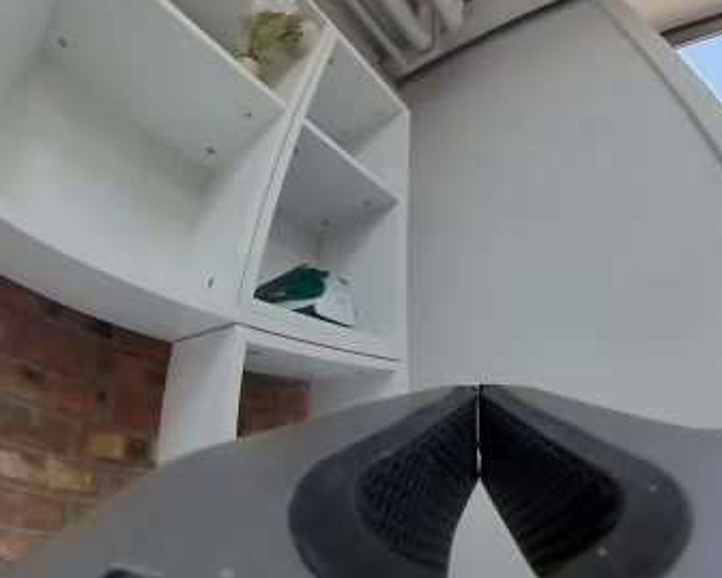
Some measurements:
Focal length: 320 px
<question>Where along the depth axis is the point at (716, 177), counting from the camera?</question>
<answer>about 45 cm</answer>
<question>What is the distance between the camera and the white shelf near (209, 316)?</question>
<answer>about 38 cm</answer>
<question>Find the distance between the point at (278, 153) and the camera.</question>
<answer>about 47 cm</answer>
